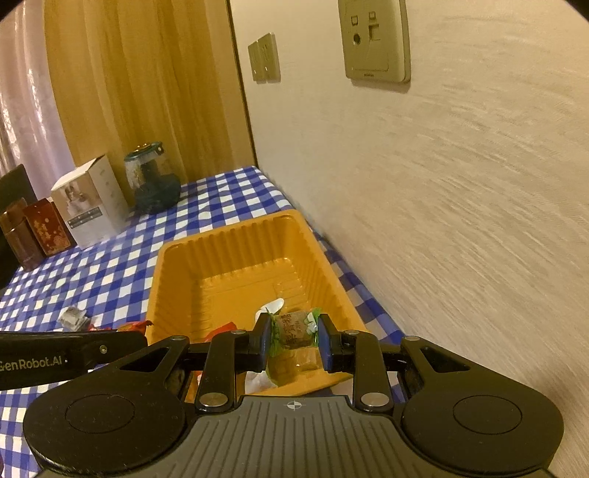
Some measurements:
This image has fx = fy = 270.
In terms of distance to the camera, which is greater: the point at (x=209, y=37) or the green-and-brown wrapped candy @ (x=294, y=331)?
point at (x=209, y=37)
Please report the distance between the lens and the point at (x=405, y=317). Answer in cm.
28.4
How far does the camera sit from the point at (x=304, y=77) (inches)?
12.5
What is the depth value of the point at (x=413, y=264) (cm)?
24.5
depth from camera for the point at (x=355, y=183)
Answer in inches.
11.9
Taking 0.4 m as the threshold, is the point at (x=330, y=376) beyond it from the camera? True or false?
False
